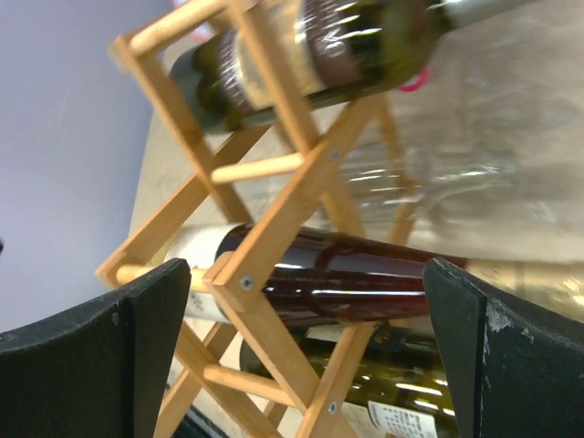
finger-to-dark bottle at (344, 277) gap (cm): 8.8
the olive-green wine bottle at (358, 43) sideways correction (cm; positive means right): 2.8
fingers to the olive-green wine bottle at (358, 43) forward along the tool axis (cm): 13.4
L/R offset from the fingertips to the white label at (414, 422) (cm; positive means right): 6.7
the white label at (414, 422) camera depth (cm): 24.6
